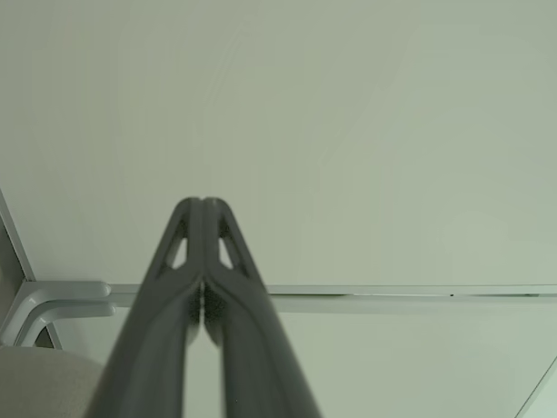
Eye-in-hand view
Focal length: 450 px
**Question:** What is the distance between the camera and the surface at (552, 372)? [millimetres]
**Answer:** 1120 millimetres.

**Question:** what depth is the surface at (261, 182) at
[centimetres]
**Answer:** 75.8 centimetres.

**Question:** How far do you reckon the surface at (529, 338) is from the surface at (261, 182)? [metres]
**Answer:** 0.688 metres.

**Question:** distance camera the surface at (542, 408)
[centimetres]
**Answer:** 122.2 centimetres.

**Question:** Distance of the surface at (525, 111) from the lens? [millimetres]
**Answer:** 697 millimetres.

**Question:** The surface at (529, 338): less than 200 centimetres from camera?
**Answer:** Yes.

